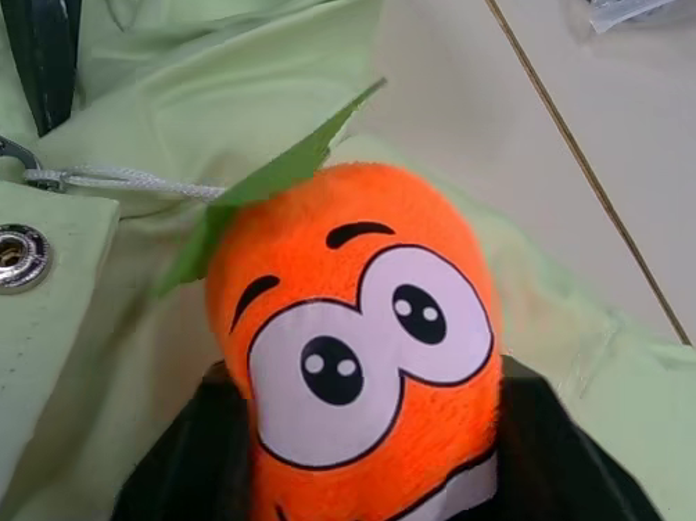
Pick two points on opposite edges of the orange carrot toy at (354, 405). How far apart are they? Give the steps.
Real size ≈ 3.2 cm
Edges: (249, 410), (496, 399)
Size in the image = √((496 − 249)² + (410 − 399)²) = 247 px
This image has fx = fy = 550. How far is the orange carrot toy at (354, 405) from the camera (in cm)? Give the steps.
Distance = focal length × real size ÷ size in the image = 550 × 3.2 ÷ 247 = 7.1 cm
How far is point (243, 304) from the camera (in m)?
0.076
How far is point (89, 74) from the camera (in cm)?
12.7
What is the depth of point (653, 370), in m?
0.127
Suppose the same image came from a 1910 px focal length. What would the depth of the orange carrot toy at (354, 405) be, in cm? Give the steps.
Distance = focal length × real size ÷ size in the image = 1910 × 3.2 ÷ 247 = 24.7 cm
